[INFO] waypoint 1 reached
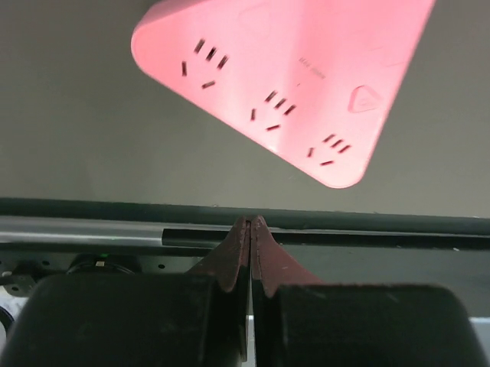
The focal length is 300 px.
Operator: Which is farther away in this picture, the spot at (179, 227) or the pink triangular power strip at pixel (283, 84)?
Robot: the spot at (179, 227)
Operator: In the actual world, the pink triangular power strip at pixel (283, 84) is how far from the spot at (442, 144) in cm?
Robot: around 14.2 centimeters
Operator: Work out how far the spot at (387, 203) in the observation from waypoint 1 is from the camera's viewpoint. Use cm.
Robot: around 24.8 centimeters
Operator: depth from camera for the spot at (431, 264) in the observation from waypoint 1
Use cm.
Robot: around 29.7 centimeters
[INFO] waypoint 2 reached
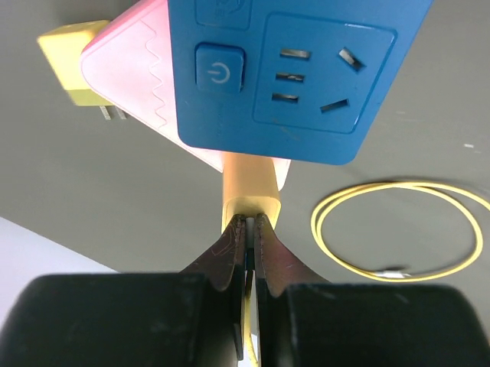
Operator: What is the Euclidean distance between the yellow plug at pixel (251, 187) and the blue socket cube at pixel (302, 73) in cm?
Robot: around 7.3 centimeters
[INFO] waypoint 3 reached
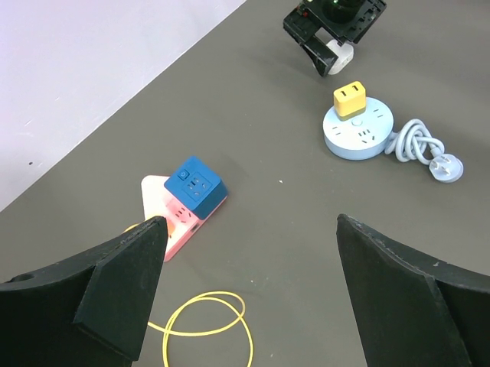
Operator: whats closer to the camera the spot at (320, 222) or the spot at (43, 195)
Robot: the spot at (320, 222)
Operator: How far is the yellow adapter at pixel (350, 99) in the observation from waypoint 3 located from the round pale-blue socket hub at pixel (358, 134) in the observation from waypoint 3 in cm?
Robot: around 5.1 centimeters
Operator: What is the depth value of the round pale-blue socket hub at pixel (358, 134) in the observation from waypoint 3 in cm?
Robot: around 43.6 centimeters
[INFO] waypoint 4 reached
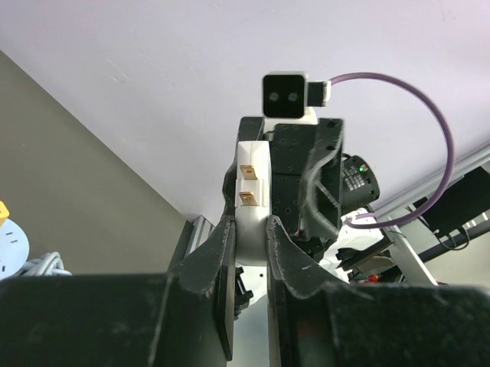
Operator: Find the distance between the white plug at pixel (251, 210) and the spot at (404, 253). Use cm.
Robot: around 88.9 centimeters
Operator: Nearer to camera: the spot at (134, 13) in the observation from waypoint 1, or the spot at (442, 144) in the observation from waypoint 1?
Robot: the spot at (134, 13) in the observation from waypoint 1
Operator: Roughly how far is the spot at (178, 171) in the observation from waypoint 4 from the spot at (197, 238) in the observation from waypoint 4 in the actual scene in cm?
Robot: around 18.9 centimeters
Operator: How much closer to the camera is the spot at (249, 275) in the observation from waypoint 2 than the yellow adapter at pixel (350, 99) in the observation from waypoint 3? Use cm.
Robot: 31.0 centimeters
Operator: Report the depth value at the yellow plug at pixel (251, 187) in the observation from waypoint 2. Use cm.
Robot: around 14.1 centimeters
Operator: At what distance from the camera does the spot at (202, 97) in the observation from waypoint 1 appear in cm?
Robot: around 15.3 centimeters
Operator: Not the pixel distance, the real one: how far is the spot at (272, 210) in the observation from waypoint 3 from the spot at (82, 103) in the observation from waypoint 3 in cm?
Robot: around 44.9 centimeters
